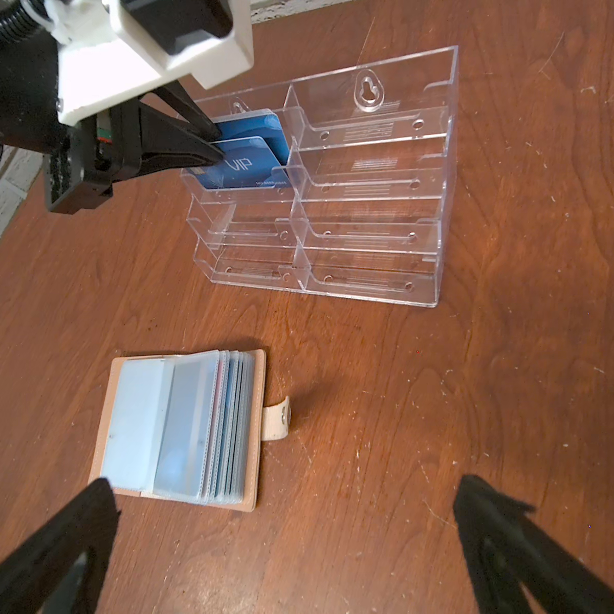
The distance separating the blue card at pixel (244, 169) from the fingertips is 0.225 meters.
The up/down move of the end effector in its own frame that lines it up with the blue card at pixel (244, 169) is 0.054 meters up.
